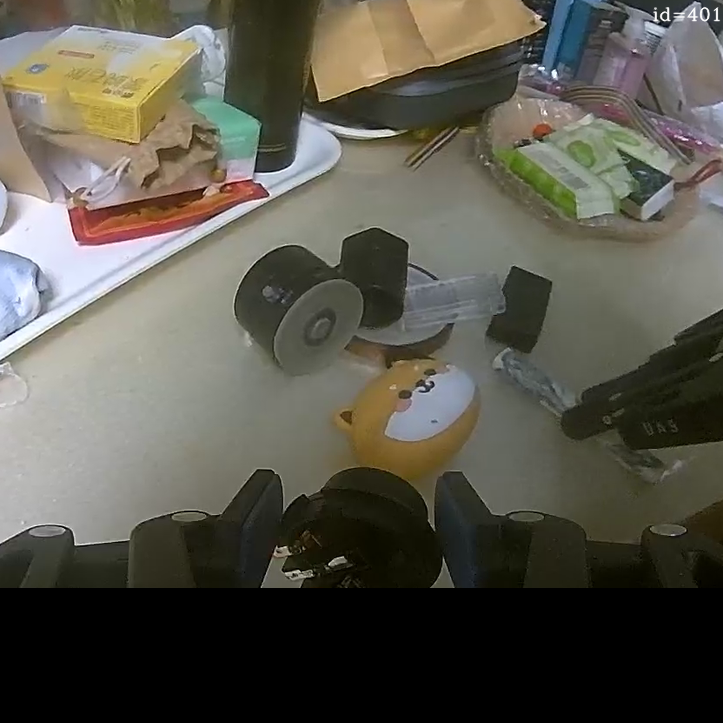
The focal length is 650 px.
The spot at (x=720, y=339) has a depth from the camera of 27.3 cm.
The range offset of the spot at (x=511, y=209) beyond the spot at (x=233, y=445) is 22.7 cm.
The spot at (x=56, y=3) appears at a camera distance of 68.8 cm.
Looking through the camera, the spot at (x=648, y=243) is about 53.6 cm away.
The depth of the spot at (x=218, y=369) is 34.4 cm.
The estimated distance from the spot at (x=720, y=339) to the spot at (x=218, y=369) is 25.9 cm.
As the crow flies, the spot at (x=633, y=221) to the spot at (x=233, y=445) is 39.7 cm.
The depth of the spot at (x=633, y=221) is 52.8 cm.
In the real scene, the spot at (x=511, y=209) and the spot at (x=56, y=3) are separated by 60.7 cm, point to point.
